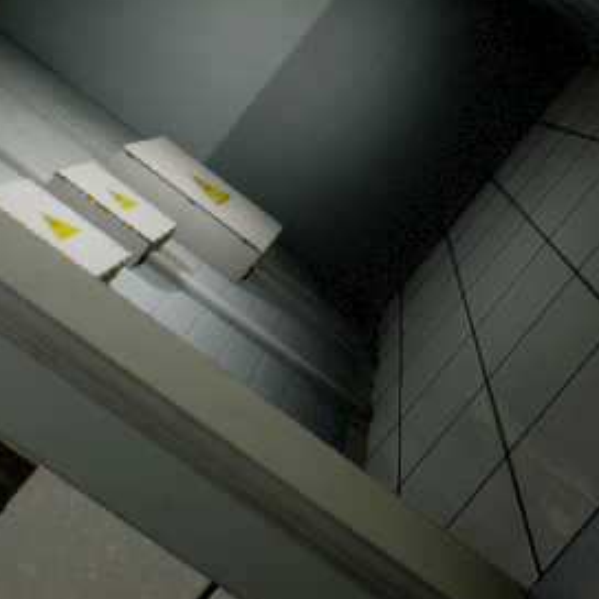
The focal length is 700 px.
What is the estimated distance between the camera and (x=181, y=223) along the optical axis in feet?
12.7

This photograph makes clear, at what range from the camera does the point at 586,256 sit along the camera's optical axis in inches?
93.1

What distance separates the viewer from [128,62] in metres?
4.85

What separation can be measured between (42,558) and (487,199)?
11.5 ft

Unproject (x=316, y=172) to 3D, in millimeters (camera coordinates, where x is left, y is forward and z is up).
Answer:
(-131, 4893, 894)

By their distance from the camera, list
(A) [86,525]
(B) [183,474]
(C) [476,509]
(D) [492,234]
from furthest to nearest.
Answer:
1. (D) [492,234]
2. (C) [476,509]
3. (A) [86,525]
4. (B) [183,474]

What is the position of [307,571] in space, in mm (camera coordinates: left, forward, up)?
(-31, 1339, -447)

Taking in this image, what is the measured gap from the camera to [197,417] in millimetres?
1311

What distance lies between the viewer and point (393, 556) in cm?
134

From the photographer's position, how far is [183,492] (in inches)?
52.1

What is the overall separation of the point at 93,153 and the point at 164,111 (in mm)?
936

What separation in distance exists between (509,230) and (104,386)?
259cm

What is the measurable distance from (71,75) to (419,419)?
346 centimetres

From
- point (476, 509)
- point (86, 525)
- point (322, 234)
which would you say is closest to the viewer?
point (86, 525)

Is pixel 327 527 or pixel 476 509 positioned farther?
pixel 476 509

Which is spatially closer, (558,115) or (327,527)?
(327,527)

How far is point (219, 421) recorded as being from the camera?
4.40 ft

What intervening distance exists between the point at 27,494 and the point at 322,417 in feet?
6.78

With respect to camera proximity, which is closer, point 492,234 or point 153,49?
point 492,234

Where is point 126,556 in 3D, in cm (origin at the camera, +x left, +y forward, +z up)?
(27, 141, -42)

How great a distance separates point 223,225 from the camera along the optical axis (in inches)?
152

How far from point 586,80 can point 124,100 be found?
3086 millimetres

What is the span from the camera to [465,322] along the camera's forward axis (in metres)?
3.17
